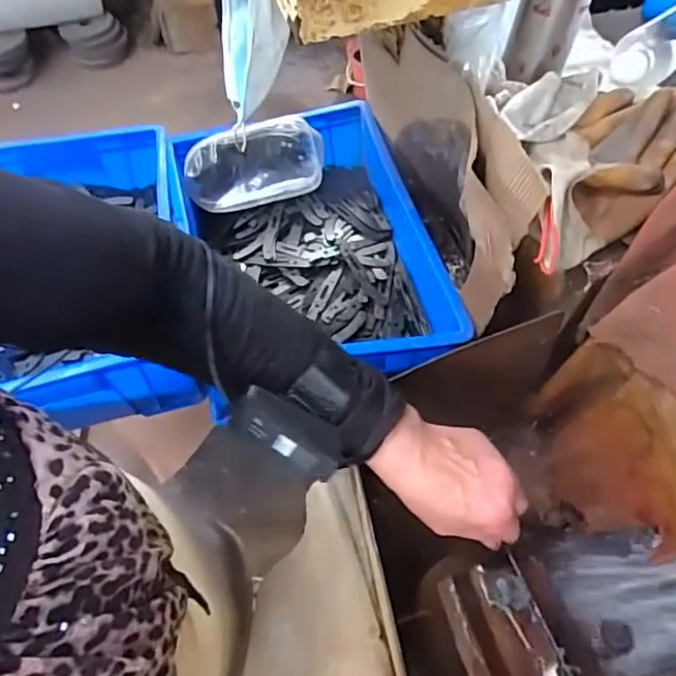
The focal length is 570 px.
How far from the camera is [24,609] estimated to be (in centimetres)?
21.3

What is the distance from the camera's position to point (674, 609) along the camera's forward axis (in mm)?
462

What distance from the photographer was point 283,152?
2.611ft

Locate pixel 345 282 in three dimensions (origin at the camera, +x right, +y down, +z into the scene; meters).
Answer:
(0.010, -0.075, 0.752)

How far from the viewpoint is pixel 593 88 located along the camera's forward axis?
53.3 centimetres

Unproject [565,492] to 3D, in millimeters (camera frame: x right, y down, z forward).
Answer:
(233, 155, 605)

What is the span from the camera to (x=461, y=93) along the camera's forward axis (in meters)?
0.723

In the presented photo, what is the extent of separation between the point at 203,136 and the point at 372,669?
666mm

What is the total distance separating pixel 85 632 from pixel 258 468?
110.2 centimetres

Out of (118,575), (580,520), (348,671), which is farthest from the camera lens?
(580,520)

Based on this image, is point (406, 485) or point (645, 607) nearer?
point (406, 485)

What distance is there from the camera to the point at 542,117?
54.0cm

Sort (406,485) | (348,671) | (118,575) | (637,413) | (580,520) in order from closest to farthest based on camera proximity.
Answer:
1. (118,575)
2. (406,485)
3. (637,413)
4. (348,671)
5. (580,520)

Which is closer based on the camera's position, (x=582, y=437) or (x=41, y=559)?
(x=41, y=559)

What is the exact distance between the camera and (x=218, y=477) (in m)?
1.327

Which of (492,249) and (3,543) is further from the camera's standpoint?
(492,249)

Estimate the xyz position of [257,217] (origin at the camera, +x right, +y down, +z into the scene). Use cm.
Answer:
(-11.7, -17.8, 82.5)

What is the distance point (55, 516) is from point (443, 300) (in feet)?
1.623

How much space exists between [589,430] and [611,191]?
8.61 inches

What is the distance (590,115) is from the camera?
539 mm

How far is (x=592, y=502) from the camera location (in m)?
0.560

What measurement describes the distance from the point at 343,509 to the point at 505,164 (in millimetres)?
351

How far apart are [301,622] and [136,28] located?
2.303 meters
